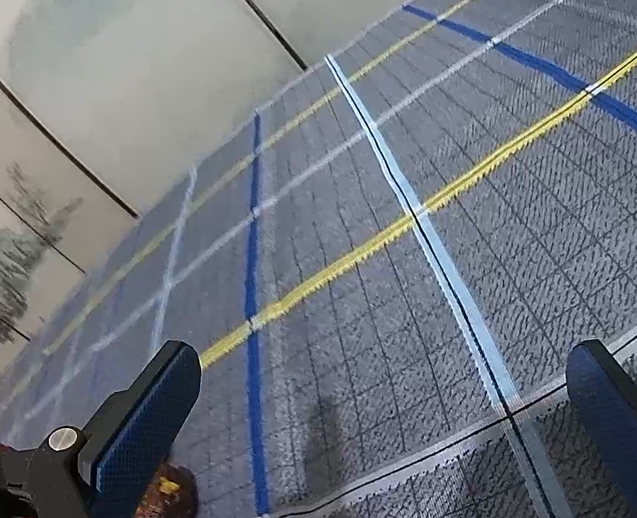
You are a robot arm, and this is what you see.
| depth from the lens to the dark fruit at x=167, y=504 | 0.16 meters |
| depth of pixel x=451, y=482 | 0.11 meters |
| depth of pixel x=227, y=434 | 0.19 meters |
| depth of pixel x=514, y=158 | 0.17 meters |
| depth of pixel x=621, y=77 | 0.15 meters |
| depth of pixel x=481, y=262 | 0.15 meters |
